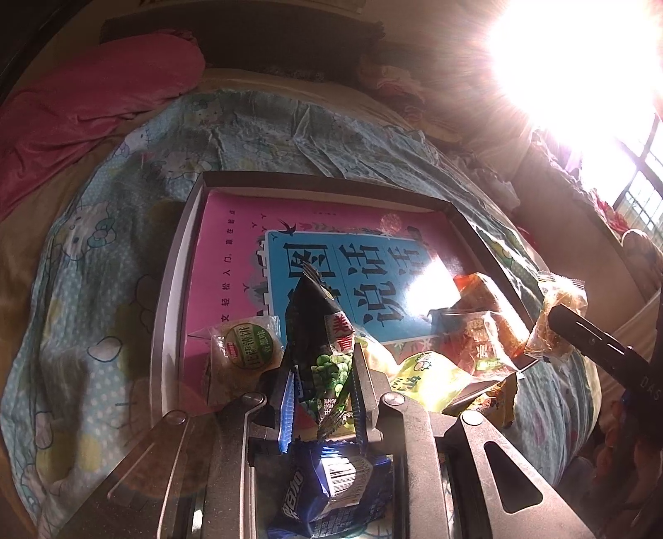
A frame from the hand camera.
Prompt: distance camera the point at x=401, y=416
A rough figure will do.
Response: 7 cm

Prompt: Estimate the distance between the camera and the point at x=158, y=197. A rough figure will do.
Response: 21 cm

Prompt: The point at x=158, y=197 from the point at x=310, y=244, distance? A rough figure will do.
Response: 16 cm

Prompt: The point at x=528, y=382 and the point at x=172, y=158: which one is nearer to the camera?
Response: The point at x=528, y=382

